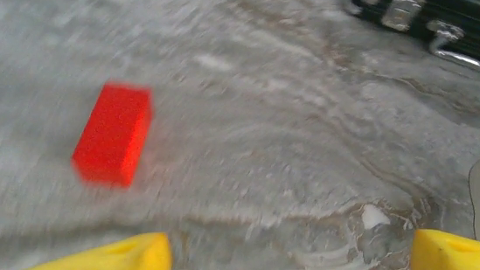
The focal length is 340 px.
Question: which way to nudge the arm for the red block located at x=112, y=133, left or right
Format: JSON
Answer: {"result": "left"}

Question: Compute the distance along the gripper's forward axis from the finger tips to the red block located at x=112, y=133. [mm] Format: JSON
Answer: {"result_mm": 111}

